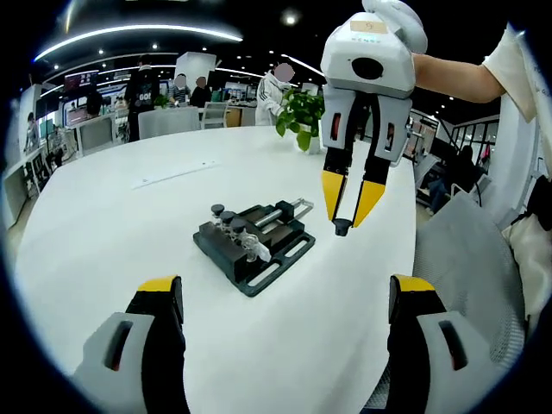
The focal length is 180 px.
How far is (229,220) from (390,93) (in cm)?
22.1

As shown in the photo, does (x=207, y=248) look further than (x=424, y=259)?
No

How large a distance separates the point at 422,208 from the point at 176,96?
513.3 centimetres

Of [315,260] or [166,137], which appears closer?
[315,260]

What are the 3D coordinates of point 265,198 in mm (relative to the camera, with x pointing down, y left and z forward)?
(-3, 39, 400)

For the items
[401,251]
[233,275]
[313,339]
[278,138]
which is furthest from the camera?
[278,138]

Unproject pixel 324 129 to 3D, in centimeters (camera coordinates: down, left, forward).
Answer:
(-6.6, -3.9, 15.9)

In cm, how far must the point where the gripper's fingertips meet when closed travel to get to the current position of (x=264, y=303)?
9.9

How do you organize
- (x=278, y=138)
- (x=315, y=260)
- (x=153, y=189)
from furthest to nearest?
(x=278, y=138), (x=153, y=189), (x=315, y=260)

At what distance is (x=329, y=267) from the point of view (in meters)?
0.252

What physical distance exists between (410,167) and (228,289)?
1454mm

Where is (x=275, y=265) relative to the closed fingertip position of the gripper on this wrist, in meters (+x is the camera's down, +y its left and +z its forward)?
(0.033, 0.014, 0.129)

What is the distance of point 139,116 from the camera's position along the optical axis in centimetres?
75.9

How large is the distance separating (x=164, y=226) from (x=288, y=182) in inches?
13.07

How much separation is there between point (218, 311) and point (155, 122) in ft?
3.841

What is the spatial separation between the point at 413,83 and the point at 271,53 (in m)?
5.833

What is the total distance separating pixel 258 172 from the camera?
0.525 metres

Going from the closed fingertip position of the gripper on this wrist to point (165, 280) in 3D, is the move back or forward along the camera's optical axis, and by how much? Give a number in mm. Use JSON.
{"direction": "back", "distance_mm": 32}

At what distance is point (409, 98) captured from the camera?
11.2 cm

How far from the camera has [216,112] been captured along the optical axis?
2.816 meters

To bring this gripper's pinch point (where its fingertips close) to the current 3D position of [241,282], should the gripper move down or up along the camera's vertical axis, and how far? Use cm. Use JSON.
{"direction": "down", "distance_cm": 4.3}

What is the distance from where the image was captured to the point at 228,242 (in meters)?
0.209

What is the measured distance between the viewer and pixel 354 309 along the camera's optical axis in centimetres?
18.9

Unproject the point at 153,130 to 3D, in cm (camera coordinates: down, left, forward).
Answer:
(-43.1, 80.7, 85.9)

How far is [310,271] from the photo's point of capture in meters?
0.243

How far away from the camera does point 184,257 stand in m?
0.222

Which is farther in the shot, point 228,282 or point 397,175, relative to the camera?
point 397,175
